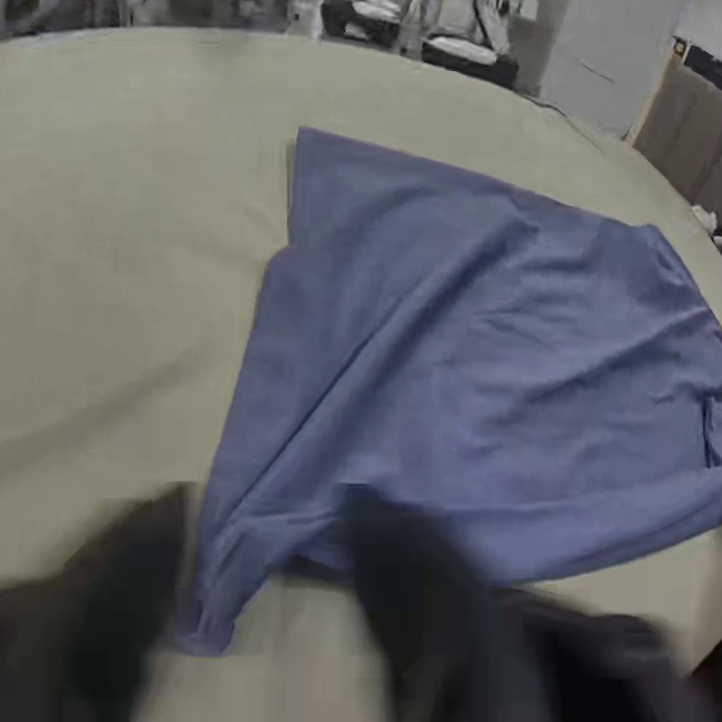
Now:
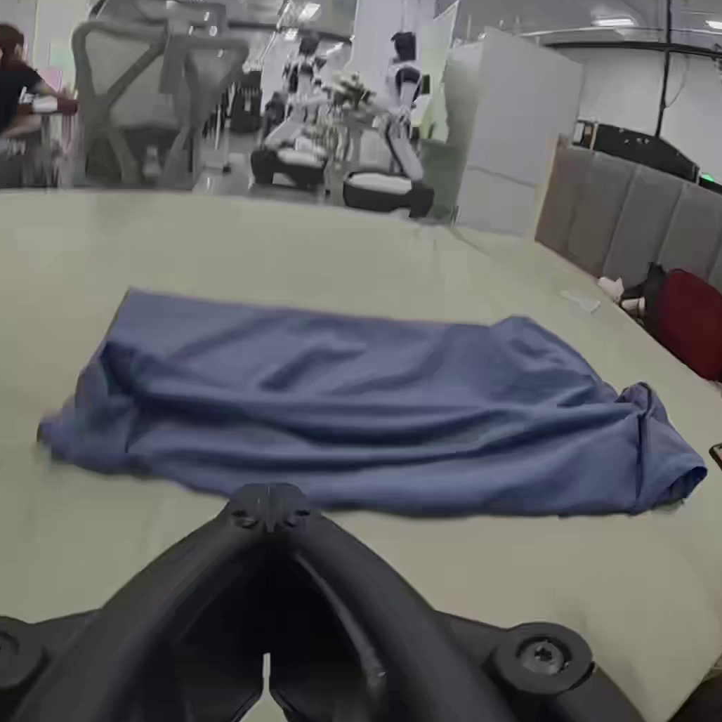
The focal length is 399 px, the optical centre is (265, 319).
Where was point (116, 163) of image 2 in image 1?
[207, 0]
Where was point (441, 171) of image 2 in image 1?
[524, 48]
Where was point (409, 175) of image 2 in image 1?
[494, 47]
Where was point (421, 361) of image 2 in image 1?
[588, 248]
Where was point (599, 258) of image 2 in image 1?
[694, 184]
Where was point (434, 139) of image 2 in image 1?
[522, 15]
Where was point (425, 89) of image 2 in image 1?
out of view
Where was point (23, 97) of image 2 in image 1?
out of view
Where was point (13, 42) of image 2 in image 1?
out of view
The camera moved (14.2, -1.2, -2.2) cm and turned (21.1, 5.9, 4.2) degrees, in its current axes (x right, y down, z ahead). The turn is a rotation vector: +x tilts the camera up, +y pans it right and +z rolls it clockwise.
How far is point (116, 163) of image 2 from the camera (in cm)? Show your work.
Match in image 1: (207, 0)
Lens distortion: too large to triangulate
Estimated depth ≈ 108.9 cm
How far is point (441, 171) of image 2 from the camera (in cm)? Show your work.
Match in image 1: (524, 48)
Lens distortion: too large to triangulate
Estimated depth ≈ 321.9 cm
